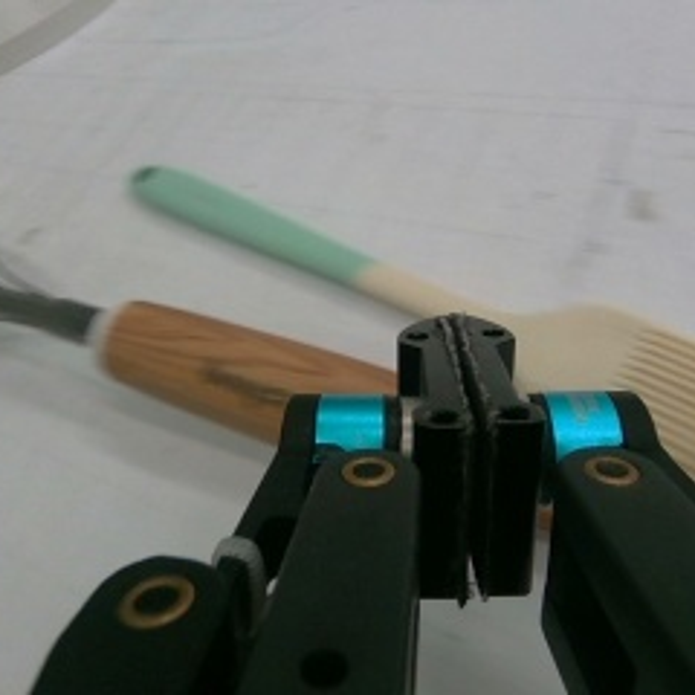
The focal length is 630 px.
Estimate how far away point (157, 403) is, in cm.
16.4
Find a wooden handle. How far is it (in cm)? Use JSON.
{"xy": [224, 369], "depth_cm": 13.3}
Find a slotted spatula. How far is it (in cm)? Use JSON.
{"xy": [595, 348], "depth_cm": 13.4}
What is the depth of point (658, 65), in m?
0.185
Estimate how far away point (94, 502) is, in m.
0.152
